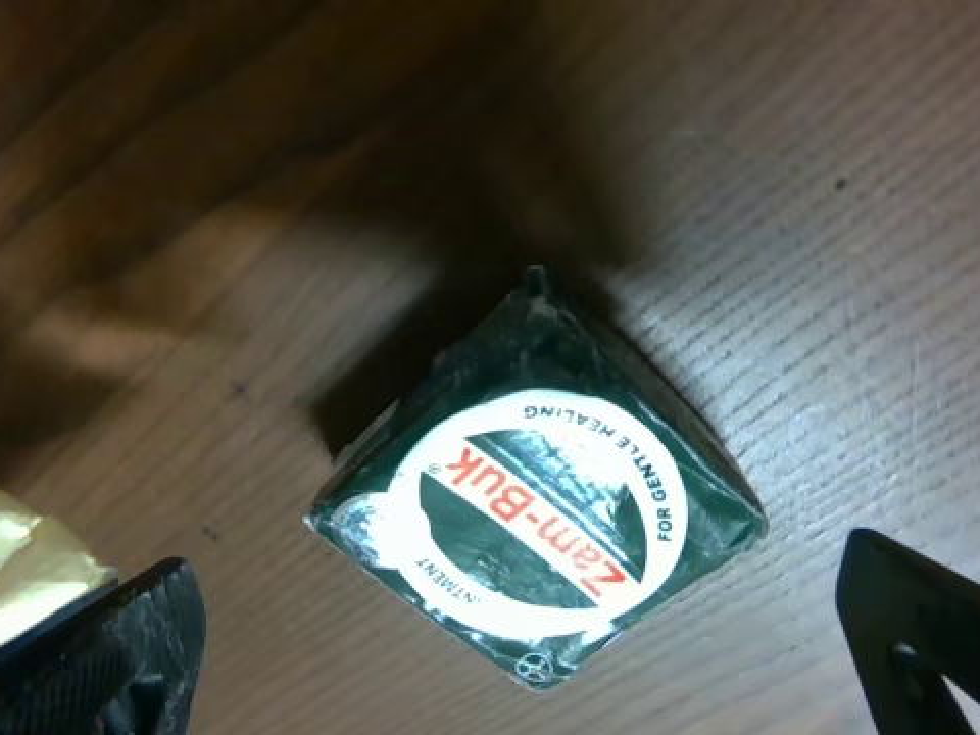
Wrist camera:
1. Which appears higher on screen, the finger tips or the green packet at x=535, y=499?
the green packet at x=535, y=499
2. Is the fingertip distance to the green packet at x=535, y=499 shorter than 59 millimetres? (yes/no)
yes
